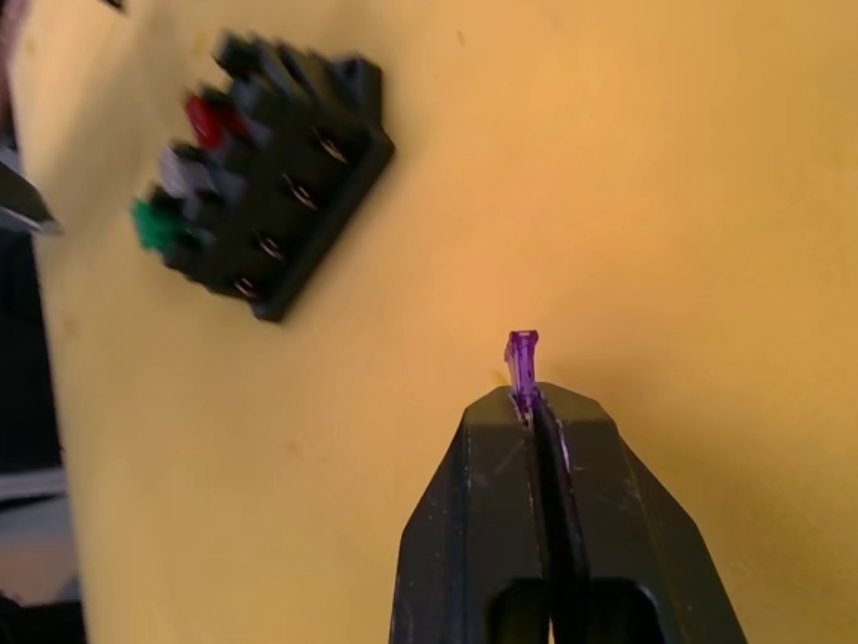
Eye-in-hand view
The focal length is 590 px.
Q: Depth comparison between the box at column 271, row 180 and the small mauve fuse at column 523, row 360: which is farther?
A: box
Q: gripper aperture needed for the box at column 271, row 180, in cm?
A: 4.9
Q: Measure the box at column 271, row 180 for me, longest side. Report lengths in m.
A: 0.071
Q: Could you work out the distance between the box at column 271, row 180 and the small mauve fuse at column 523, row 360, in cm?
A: 8.5
